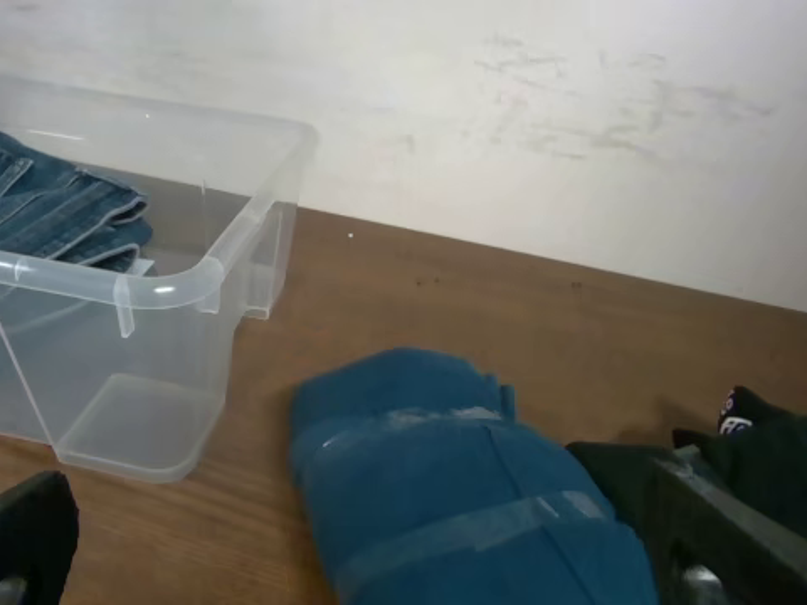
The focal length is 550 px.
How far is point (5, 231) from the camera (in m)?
0.375
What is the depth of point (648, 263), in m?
0.578
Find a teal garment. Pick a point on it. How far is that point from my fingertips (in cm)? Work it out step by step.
Where the fingertips would meet: at (333, 500), depth ≈ 9.5 cm
Teal garment: at (461, 513), depth ≈ 22.5 cm
Forward = object depth - fingertip depth = 22.5 - 9.5 = 13.0 cm
Right of the fingertips ≈ 5.3 cm
Down from the fingertips ≈ 5.3 cm
Straight-line distance = sqrt(forward^2 + right^2 + down^2) = sqrt(13.0^2 + 5.3^2 + 5.3^2) = 15.0 cm
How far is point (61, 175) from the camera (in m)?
0.436
